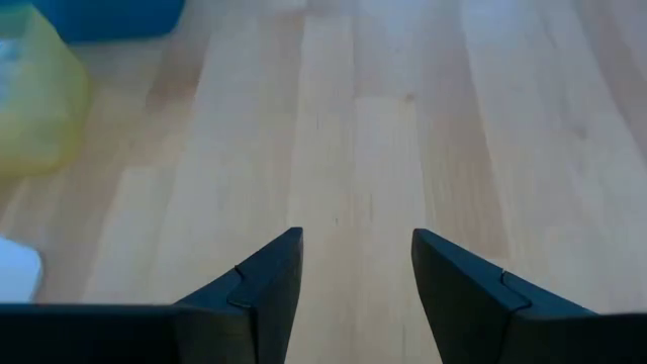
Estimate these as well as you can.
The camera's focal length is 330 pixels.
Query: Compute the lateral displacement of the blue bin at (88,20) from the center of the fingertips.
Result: 242 mm left
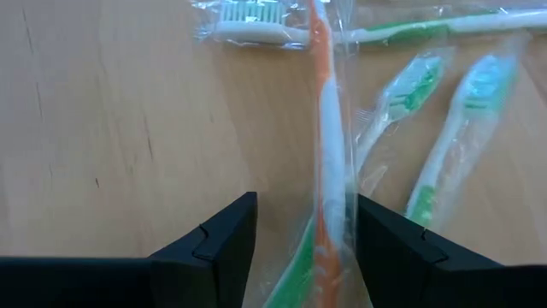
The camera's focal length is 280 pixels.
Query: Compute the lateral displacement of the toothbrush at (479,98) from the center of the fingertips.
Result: 80 mm right
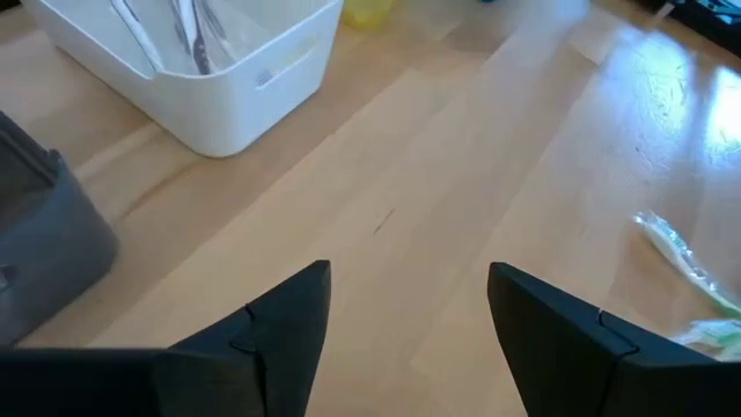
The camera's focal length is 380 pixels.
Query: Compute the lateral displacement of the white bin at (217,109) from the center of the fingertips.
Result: 99 mm left
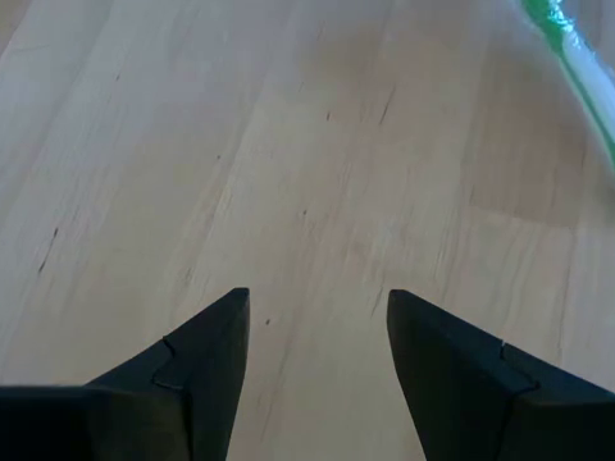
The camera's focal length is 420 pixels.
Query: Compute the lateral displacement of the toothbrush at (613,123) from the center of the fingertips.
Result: 126 mm right
